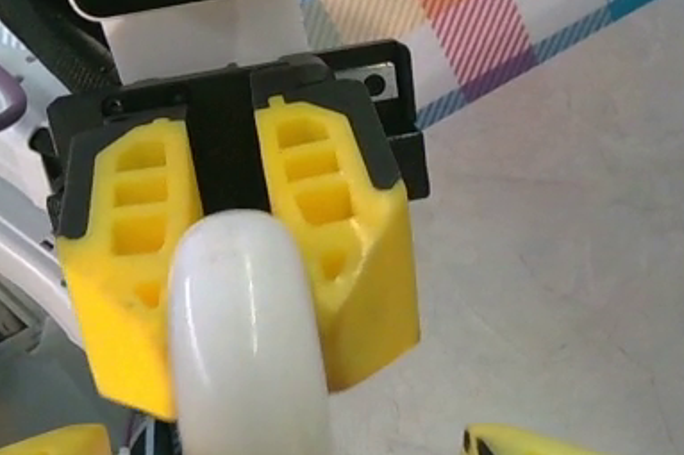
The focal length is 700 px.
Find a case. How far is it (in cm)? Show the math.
Position in the image: (247, 373)
Edges: (172, 393), (324, 367)
Size in the image = sqrt((324 - 172)**2 + (393 - 367)**2) = 154 px
Real size ~ 2.1 cm
Distance from the camera = focal length * real size / size in the image = 700 * 2.1 / 154 = 9.5 cm
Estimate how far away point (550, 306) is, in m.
0.479
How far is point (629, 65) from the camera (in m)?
0.626
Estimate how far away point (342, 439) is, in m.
0.488
